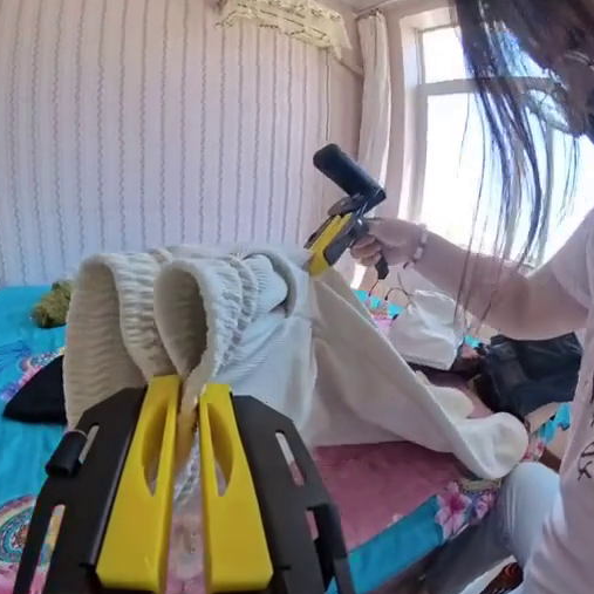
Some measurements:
The distance from the camera to the point at (226, 231) comes out to 2.3m.
The distance from the camera to the point at (224, 172) comes out to 2.2m.
The distance from the camera to the point at (287, 130) comes out to 2.3m.
